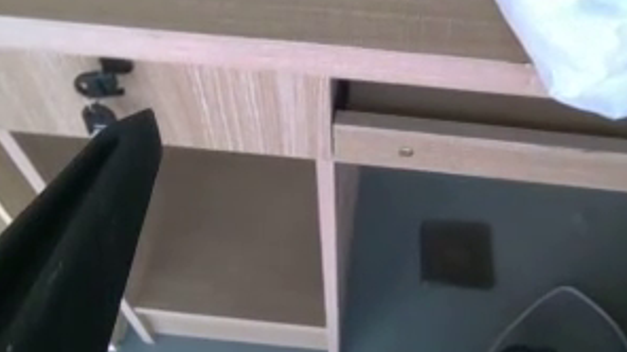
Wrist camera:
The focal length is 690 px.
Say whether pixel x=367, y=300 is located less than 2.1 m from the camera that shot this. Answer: Yes.
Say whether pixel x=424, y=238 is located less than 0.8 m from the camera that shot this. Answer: No.
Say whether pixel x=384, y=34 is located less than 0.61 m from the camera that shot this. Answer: Yes.
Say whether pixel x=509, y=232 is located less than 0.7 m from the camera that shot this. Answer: No.
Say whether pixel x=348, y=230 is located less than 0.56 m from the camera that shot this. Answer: No.
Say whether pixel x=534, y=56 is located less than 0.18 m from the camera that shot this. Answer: No.
